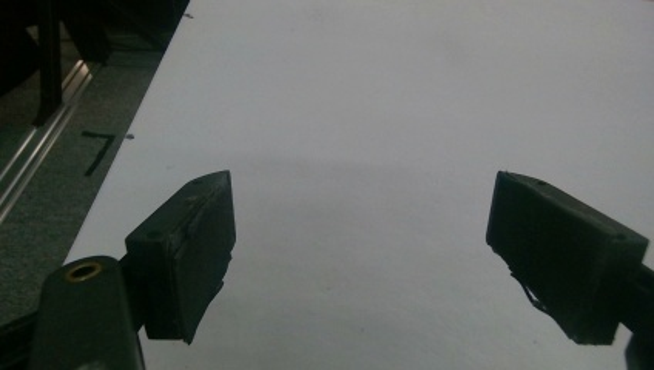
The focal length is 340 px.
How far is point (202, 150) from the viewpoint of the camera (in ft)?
0.57

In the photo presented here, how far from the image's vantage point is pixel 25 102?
3.380ft

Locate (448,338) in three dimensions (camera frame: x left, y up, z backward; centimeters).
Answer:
(-4.7, -6.0, -13.0)

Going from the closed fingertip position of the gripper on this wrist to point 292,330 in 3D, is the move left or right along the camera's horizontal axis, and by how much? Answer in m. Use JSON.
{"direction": "left", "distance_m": 0.023}

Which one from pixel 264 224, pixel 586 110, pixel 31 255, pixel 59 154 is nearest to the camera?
pixel 264 224

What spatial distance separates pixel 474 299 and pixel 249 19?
245mm

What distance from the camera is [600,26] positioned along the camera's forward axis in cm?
33.5

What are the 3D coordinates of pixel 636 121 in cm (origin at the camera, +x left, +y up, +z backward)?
(-22.0, 4.6, -23.7)

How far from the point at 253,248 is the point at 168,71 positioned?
0.446ft

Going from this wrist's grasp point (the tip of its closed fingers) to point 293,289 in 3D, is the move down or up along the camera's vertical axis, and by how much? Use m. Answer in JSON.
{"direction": "down", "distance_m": 0.040}

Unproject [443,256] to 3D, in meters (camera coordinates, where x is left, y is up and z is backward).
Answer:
(-0.053, -0.032, -0.151)

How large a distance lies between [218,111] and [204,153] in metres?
0.03

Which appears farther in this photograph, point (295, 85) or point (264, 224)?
point (295, 85)

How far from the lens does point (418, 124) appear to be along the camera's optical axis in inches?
8.09

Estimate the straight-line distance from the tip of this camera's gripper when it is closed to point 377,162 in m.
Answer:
0.07

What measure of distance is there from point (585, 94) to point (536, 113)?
5.9cm

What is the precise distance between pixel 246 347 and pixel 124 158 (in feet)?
0.36

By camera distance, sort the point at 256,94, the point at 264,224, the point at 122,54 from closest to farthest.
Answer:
the point at 264,224
the point at 256,94
the point at 122,54

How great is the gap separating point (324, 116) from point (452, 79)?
0.350 feet

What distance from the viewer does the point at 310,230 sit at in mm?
152

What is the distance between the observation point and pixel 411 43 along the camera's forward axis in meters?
0.27

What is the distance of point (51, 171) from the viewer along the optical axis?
0.92 metres

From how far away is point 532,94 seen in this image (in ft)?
0.79

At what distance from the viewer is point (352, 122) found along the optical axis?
199 mm

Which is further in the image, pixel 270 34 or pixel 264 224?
pixel 270 34

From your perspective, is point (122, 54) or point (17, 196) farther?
point (122, 54)

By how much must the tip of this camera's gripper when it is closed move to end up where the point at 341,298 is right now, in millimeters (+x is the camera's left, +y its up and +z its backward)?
(4, -44, -23)
